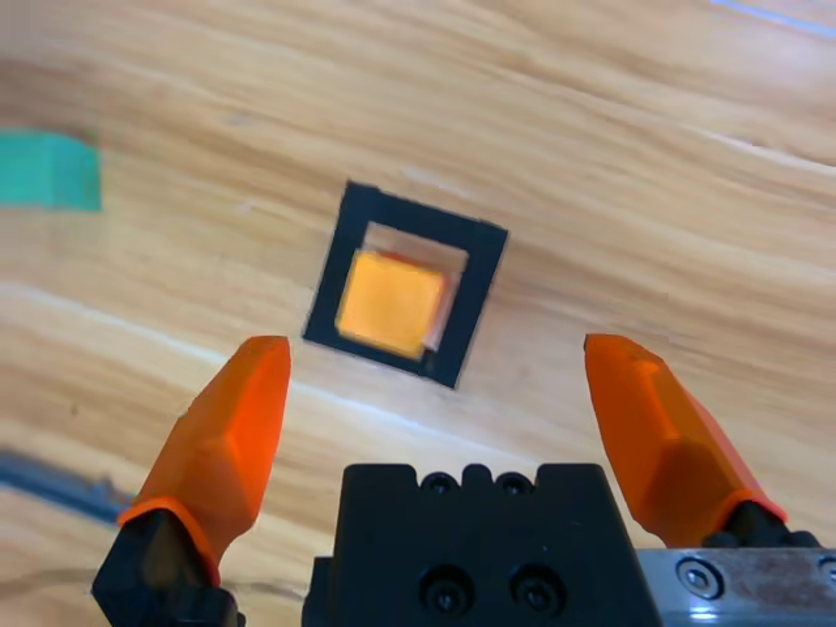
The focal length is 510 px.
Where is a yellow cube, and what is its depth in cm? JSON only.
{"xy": [389, 305], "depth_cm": 23.5}
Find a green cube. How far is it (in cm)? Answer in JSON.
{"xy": [46, 170], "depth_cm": 28.4}
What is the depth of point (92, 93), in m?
0.319
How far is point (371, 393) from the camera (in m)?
0.322
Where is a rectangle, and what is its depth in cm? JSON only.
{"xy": [481, 281], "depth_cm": 30.9}
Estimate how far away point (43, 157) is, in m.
0.284
